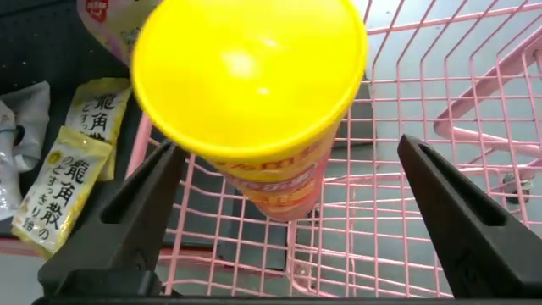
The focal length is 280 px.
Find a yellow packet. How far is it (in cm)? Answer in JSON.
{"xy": [47, 213], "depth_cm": 44.2}
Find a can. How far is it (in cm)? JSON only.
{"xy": [249, 64], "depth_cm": 8.2}
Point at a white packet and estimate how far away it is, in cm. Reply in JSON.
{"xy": [27, 101], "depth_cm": 53.2}
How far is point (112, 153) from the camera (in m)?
0.462
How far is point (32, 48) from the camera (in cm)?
45.9
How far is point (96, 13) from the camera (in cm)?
31.7
